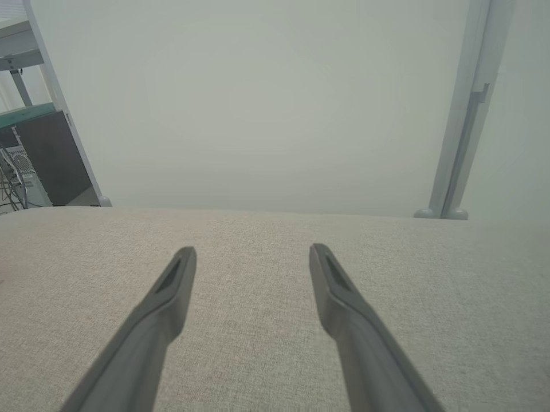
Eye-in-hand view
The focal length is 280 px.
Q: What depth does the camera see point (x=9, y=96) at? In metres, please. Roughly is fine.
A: 2.35 metres
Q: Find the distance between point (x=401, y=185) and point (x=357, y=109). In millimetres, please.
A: 202 millimetres
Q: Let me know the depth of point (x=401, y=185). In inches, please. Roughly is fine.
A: 27 inches
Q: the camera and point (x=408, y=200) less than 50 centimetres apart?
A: no
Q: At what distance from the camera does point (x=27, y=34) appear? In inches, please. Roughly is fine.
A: 30 inches
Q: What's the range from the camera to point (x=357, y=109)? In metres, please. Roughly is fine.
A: 0.63 metres
